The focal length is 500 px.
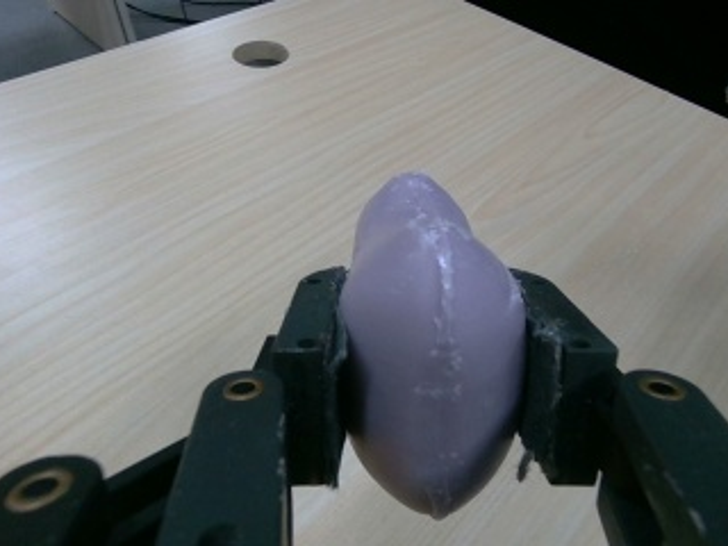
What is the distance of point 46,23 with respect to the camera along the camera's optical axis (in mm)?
2244

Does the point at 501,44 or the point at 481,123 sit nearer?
the point at 481,123

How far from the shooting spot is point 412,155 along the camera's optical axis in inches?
14.61

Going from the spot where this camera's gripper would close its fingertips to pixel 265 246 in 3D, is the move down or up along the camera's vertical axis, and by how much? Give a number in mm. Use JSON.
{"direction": "up", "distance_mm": 23}

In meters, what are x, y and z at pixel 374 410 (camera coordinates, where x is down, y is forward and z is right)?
(0.022, 0.078, 0.002)

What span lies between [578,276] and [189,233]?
0.241 m

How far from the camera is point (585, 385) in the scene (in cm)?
7.2

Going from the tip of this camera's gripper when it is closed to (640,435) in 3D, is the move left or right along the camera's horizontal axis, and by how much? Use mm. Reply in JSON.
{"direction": "right", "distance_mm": 20}

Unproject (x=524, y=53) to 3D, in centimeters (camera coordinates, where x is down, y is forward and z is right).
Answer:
(-22.5, 49.9, 16.5)

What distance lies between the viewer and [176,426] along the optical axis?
22.7cm

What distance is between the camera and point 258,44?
0.475 meters

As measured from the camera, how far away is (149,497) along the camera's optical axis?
0.215 ft

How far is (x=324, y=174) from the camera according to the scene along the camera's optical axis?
351mm

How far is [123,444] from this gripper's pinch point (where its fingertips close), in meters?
0.174

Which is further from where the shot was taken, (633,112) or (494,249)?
(633,112)

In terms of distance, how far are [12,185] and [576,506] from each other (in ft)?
1.231

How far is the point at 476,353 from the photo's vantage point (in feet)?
0.241

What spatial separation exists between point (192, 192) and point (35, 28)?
98.81 inches

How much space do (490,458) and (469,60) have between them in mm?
476

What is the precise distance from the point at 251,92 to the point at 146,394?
0.278 m

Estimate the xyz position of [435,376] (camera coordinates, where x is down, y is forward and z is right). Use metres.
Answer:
(0.015, 0.072, 0.011)

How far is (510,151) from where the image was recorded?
38.3 cm

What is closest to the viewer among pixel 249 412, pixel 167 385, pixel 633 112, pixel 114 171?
pixel 249 412

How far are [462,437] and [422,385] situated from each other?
10mm

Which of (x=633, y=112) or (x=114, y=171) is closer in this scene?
(x=114, y=171)

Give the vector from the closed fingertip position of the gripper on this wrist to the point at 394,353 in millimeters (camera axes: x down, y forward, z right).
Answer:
(5, -38, -9)

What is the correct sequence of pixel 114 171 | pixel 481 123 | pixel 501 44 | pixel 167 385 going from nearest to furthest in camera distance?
1. pixel 167 385
2. pixel 114 171
3. pixel 481 123
4. pixel 501 44
